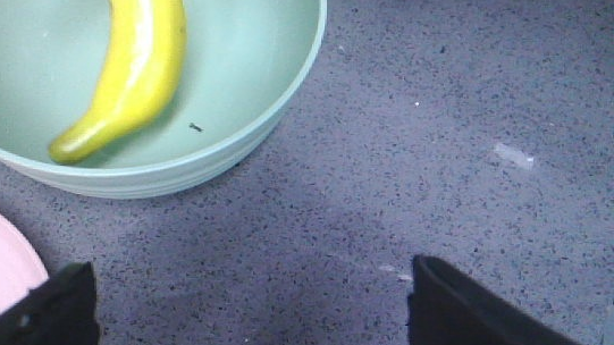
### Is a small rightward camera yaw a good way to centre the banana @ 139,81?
no

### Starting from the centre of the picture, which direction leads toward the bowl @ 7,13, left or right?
left

